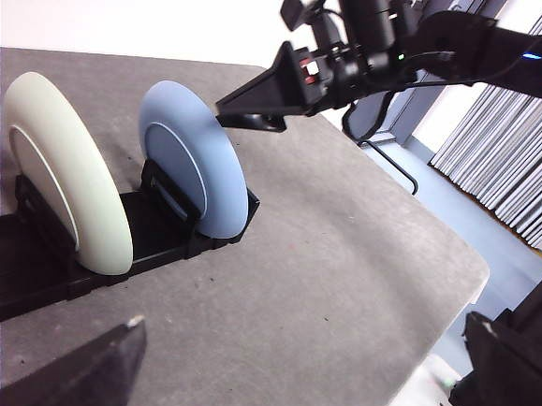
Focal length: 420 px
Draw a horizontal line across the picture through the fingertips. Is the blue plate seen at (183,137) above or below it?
Above.
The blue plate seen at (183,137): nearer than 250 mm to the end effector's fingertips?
No.
